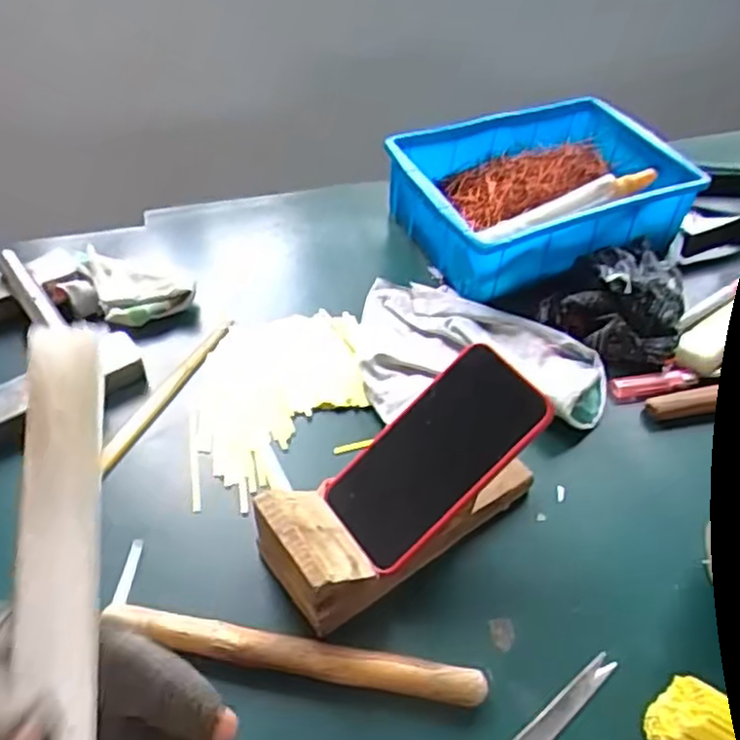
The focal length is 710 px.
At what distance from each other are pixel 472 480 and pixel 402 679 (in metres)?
0.133

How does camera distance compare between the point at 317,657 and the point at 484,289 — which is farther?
the point at 484,289

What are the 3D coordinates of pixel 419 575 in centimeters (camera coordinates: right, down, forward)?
(3.5, 14.6, 50.6)

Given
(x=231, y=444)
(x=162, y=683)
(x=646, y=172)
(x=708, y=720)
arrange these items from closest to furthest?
(x=162, y=683), (x=708, y=720), (x=231, y=444), (x=646, y=172)

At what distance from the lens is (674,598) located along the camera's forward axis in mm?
510

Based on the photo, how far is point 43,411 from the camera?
8.42 inches

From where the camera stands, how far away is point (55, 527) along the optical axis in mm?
199

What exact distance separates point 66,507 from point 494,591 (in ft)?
1.202

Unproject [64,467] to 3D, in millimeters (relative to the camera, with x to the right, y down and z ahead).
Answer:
(-89, 29, 208)

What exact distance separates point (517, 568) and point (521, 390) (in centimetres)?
13.4

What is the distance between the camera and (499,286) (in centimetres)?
70.5

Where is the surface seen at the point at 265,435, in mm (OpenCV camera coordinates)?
(-86, 54, 587)

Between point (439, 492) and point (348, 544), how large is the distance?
0.236 feet

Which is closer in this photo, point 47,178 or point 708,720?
point 708,720

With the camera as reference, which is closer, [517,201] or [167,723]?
[167,723]

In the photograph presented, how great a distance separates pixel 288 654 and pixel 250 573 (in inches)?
2.94

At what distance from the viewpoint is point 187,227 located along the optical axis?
2.621 feet

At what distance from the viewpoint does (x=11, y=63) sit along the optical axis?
1379 mm

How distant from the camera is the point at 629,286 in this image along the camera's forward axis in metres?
0.661

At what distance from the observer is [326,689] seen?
45.1 cm

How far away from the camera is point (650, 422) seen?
619 mm

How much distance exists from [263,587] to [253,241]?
39.1cm

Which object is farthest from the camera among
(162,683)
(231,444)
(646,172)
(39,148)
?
(39,148)
